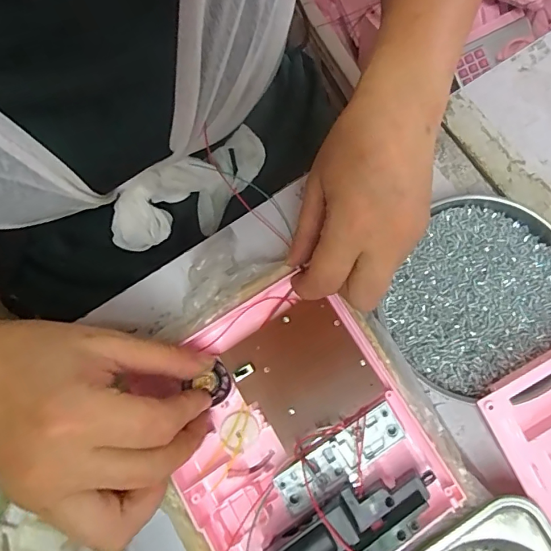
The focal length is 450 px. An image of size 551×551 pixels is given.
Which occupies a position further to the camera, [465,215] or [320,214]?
[465,215]

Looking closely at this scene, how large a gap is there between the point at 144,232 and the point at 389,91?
21.2 centimetres

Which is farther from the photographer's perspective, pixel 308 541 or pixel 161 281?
pixel 161 281

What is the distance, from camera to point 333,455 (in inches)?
10.46

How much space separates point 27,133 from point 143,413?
14.5 centimetres

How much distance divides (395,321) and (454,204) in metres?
0.10

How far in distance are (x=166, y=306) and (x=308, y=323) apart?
0.11 meters

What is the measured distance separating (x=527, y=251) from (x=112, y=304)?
0.29 m

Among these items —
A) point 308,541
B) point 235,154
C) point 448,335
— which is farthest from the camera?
point 235,154

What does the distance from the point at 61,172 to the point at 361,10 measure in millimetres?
614

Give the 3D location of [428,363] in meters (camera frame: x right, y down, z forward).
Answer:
(0.102, 0.057, 0.291)

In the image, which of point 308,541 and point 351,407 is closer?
point 308,541

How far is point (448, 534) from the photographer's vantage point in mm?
254

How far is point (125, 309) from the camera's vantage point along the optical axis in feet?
1.10

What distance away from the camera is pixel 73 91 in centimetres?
23.6

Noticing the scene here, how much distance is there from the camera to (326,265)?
0.25 metres

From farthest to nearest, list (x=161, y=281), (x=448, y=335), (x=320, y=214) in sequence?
1. (x=161, y=281)
2. (x=448, y=335)
3. (x=320, y=214)

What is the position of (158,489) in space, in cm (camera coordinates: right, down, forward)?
(-5.5, 10.4, 24.8)

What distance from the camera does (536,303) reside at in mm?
287

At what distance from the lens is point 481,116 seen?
320 millimetres

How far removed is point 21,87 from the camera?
22.0 cm

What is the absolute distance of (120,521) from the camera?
0.769 feet

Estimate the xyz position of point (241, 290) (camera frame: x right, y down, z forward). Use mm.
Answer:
(-19, 8, 296)
